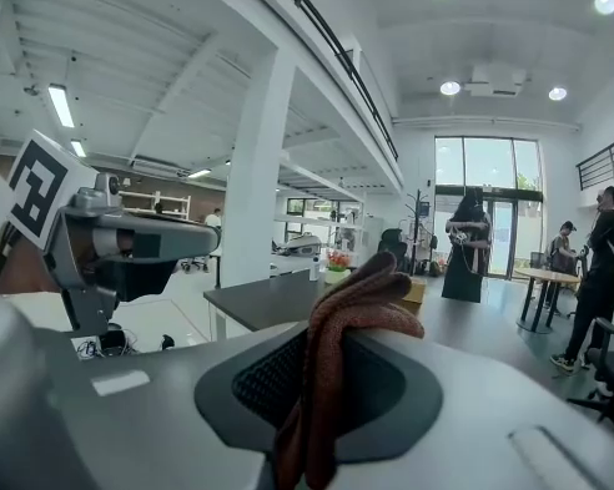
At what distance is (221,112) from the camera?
2349mm

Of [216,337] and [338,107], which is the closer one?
[216,337]

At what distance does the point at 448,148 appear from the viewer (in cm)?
439.2

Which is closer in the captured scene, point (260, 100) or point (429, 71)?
point (260, 100)

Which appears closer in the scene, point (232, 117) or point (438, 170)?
point (232, 117)

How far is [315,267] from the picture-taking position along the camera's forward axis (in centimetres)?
112.4

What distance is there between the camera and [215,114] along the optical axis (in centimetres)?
237.2

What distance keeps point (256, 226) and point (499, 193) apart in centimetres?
640.9

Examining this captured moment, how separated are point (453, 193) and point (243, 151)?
5.824m

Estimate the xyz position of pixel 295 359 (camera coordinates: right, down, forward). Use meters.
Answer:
(-0.007, 0.062, 0.094)

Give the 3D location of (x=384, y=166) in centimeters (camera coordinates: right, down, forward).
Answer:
(162.6, -165.4, 354.1)

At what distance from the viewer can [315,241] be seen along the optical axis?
2148 mm

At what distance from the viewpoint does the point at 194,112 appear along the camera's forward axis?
230.1 cm

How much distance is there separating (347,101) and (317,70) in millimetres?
680

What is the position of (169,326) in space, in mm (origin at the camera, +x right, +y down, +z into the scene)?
(-1784, 1060, 2109)

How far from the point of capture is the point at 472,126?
377.4cm

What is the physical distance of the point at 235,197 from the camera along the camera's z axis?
3.944 feet

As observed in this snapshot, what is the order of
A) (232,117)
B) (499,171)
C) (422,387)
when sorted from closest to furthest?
1. (422,387)
2. (232,117)
3. (499,171)

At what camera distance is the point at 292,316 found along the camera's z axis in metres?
0.669

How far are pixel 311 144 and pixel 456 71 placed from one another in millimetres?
4407

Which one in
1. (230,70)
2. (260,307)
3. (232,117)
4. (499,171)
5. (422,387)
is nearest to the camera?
(422,387)

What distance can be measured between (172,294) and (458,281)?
4.155 metres

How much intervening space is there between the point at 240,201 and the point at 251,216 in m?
0.128
